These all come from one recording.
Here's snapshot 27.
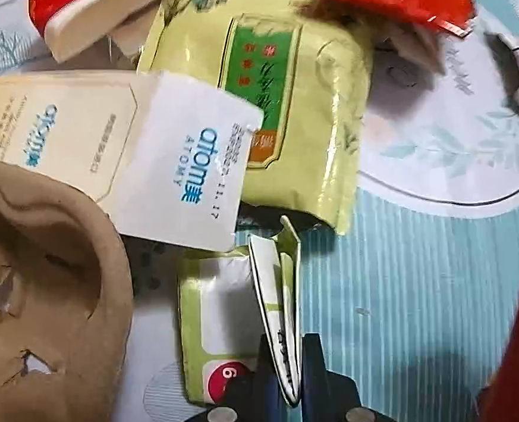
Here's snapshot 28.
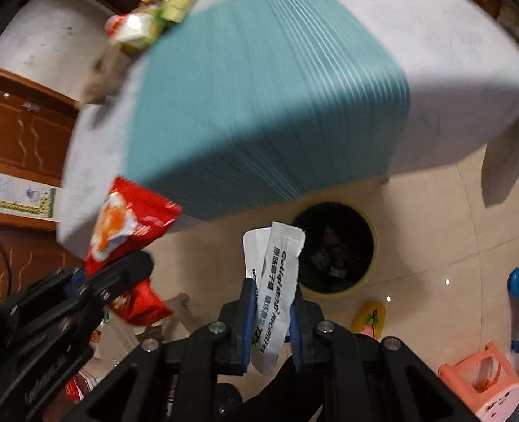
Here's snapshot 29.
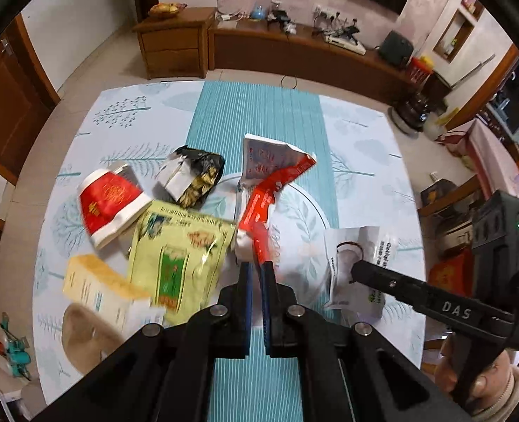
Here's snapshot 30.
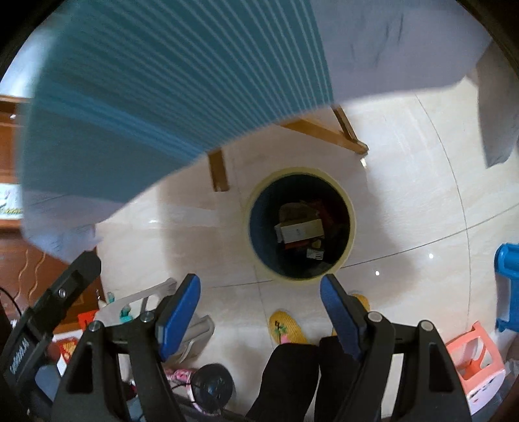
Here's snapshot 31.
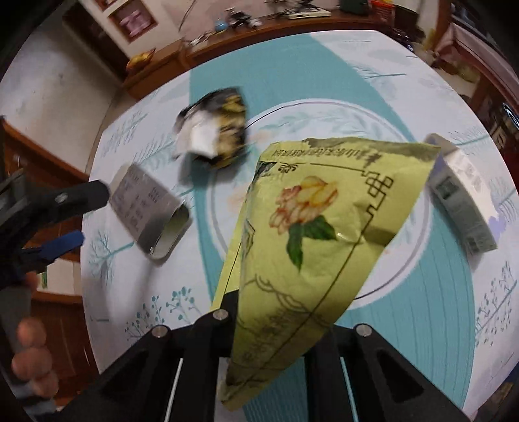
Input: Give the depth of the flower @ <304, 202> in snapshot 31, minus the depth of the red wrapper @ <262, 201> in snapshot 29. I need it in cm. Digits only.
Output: -20.2
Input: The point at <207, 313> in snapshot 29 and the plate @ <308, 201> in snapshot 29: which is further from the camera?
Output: plate @ <308, 201> in snapshot 29
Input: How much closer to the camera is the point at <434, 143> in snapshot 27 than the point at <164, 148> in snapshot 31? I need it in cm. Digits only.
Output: 5.8
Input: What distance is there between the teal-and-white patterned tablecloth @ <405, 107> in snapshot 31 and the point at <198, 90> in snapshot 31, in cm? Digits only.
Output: 28.6
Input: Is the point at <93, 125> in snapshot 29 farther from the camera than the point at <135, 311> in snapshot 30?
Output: No
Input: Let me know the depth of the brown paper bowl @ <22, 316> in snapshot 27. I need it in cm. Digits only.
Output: 12.7
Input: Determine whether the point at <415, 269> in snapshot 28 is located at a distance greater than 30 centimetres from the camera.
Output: Yes
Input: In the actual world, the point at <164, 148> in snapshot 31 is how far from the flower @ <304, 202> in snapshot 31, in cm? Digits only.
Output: 23.2
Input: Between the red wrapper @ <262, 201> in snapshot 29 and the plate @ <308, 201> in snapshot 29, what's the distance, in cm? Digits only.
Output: 7.2
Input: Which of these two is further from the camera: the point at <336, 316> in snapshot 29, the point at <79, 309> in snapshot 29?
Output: point at <336, 316> in snapshot 29
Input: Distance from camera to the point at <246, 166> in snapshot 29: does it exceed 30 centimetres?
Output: No
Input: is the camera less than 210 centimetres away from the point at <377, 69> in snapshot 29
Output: Yes
